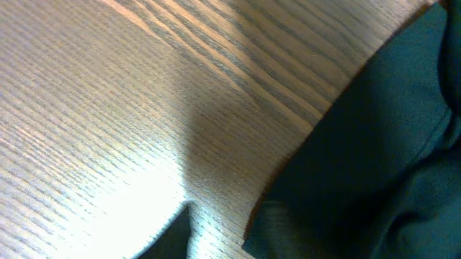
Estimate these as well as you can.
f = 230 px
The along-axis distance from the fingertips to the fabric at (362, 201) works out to 5 centimeters.
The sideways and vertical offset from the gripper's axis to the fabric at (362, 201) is 9 centimeters to the right and 4 centimeters down.
